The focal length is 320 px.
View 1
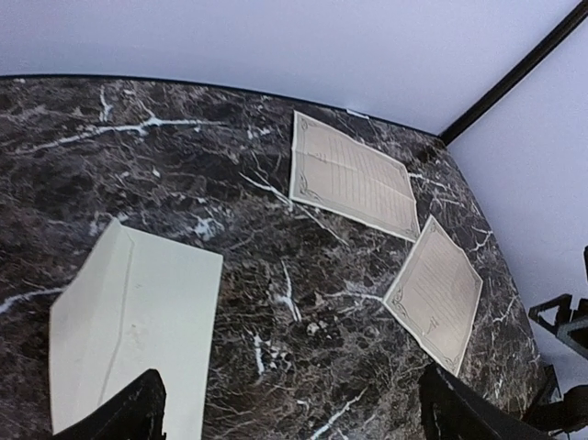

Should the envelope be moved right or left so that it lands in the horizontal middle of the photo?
right

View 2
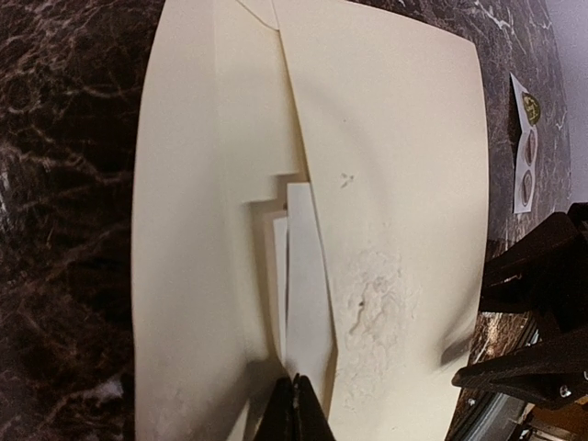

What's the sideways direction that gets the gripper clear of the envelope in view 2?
left

